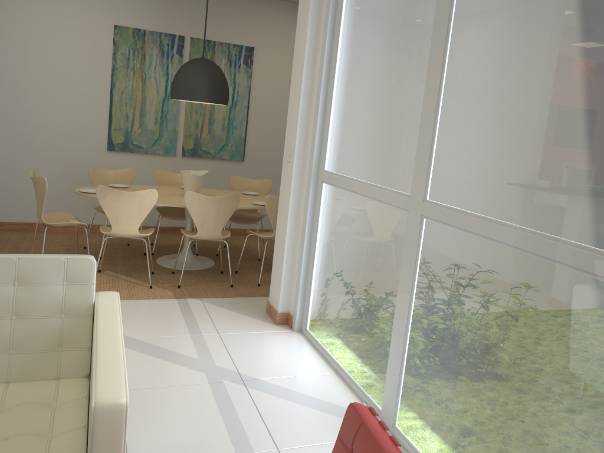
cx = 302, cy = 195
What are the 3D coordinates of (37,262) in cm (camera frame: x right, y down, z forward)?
(-109, 28, 215)

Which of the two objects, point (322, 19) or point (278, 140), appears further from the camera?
point (278, 140)

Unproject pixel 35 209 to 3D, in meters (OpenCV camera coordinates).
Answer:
(-3.18, 0.17, 6.24)

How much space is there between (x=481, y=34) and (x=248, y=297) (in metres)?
3.17

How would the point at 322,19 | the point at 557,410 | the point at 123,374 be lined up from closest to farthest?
the point at 123,374 < the point at 557,410 < the point at 322,19

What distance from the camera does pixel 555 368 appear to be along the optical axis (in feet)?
6.07

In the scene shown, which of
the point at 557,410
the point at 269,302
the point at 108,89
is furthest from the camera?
the point at 108,89

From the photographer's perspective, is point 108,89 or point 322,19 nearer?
point 322,19

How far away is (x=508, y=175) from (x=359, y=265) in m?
1.34

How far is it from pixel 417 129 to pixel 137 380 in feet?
7.06

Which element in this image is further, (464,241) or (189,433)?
(189,433)

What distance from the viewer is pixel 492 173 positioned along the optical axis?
219 cm

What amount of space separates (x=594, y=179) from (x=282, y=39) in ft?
18.9

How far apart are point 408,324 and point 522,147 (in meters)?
1.13

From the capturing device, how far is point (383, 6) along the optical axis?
3.13m

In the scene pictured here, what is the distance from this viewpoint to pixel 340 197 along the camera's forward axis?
3.55m

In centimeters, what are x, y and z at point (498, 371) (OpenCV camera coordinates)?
(79, 71, 210)

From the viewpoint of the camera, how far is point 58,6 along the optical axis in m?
5.99

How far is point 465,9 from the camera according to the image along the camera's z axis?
241cm

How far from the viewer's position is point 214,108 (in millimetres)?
6784

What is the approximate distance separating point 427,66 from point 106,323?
1926 millimetres

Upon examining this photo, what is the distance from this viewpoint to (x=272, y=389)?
3125mm

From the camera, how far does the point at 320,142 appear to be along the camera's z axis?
152 inches
